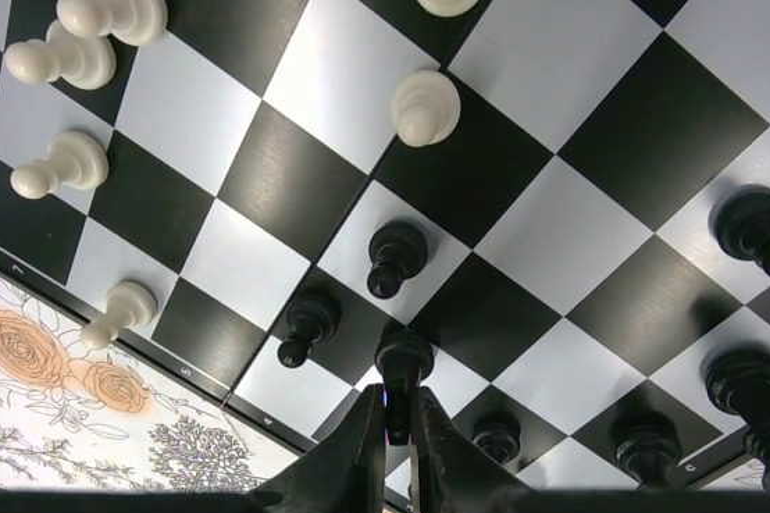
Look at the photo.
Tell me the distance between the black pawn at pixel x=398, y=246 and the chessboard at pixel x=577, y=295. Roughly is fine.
5 cm

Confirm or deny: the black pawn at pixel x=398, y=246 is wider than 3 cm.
no

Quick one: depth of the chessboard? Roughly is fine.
15 cm

